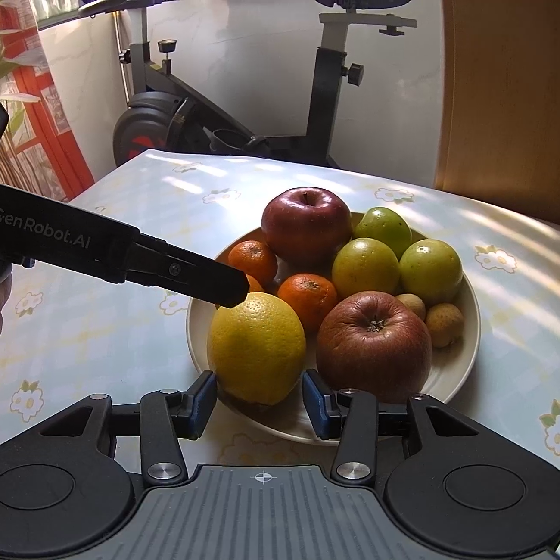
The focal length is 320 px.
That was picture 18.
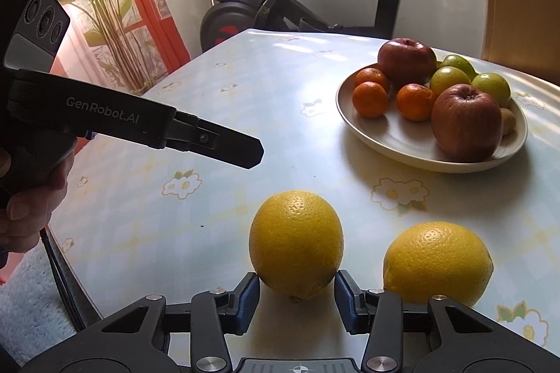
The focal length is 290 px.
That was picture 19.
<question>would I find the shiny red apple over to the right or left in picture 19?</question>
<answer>right</answer>
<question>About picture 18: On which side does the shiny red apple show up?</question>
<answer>right</answer>
